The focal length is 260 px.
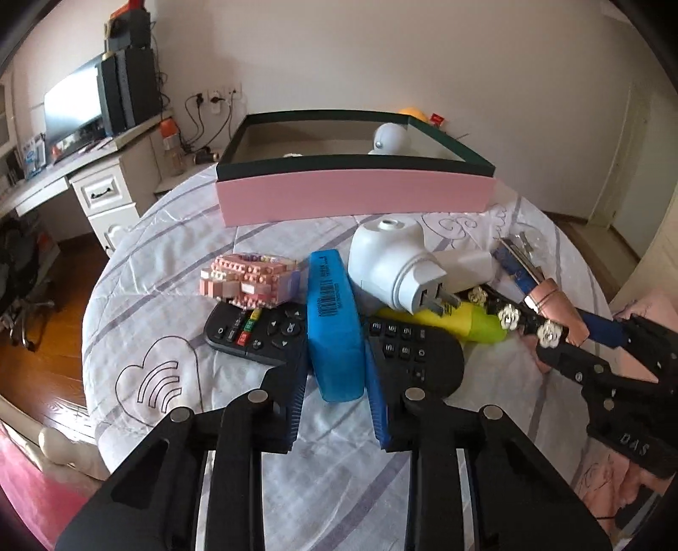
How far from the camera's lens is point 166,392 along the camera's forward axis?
0.113 m

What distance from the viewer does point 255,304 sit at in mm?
131

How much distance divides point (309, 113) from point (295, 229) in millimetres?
258

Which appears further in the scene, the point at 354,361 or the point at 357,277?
the point at 357,277

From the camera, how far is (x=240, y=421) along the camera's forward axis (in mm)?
64

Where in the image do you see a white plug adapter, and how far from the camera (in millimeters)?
[398,263], 129 millimeters

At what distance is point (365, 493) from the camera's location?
0.284 ft

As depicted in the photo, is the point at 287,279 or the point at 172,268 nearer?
the point at 287,279

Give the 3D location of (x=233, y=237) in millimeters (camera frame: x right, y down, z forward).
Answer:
(-83, -35, 208)

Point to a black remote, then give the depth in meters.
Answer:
(271, 335), 0.135 meters

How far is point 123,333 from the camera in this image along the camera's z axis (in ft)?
0.438

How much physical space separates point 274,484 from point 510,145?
198.1 cm

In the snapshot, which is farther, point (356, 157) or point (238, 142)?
point (238, 142)

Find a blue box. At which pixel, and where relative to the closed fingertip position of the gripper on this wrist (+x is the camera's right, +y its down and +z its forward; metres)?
(335, 326), offset (0.002, -0.013, -0.012)

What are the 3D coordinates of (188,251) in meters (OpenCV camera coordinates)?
(-0.118, -0.023, 0.192)

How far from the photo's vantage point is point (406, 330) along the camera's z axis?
0.450 feet

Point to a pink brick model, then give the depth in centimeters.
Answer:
(250, 280), 12.8 centimeters

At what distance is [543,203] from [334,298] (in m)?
2.493

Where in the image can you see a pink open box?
[356,199]

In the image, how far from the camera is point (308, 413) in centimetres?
11.5

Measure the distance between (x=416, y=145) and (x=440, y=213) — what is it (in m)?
0.199

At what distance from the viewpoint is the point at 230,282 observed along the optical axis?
4.90 inches
